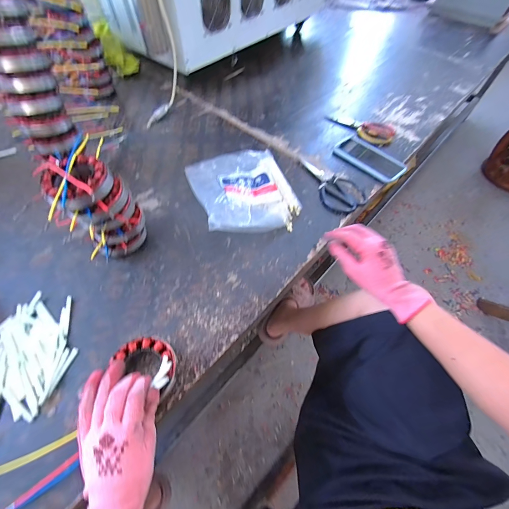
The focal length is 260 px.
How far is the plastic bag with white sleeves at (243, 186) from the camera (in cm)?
54.5
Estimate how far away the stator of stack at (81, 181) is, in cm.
36.1
